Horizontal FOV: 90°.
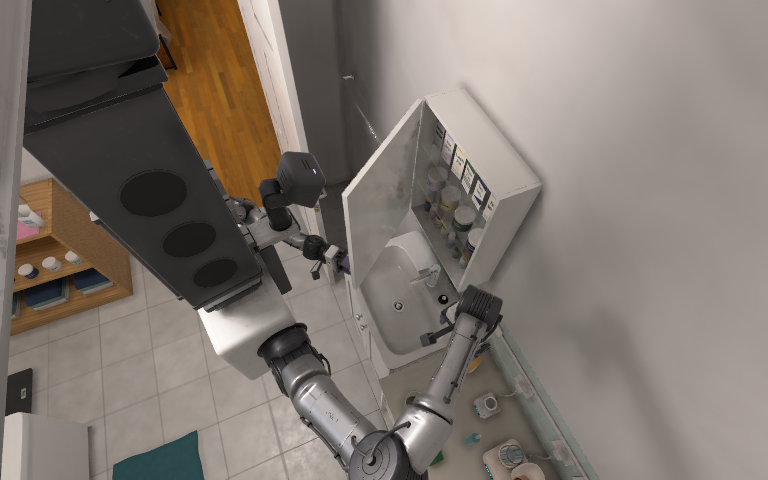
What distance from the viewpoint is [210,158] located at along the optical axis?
334.8 cm

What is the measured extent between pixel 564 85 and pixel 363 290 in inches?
53.74

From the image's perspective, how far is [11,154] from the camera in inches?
4.79

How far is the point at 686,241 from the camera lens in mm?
681

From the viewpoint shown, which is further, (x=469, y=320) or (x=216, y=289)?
(x=216, y=289)

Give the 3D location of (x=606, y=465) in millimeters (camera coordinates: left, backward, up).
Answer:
(-654, -1142, -663)

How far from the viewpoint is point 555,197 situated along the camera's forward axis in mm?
960

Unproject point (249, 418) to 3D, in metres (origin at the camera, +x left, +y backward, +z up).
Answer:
(0.793, -2.289, -1.052)

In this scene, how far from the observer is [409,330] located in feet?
6.118

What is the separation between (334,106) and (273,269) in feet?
6.303

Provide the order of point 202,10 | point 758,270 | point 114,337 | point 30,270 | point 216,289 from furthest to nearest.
point 202,10 → point 114,337 → point 30,270 → point 216,289 → point 758,270

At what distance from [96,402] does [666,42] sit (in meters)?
3.034

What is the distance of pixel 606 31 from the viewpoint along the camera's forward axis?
69.0cm

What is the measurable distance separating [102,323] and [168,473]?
42.86 inches

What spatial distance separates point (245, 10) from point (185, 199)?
1.485 meters

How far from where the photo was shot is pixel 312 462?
2.178m

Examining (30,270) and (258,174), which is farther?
(258,174)

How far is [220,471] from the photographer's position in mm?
2146

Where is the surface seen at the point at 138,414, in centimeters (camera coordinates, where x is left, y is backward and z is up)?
(144.6, -228.8, -102.8)

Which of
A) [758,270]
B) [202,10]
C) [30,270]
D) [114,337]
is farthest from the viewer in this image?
[202,10]

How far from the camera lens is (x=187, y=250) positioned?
0.648m

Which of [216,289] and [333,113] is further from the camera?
[333,113]

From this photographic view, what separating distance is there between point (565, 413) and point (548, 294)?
44.2 cm
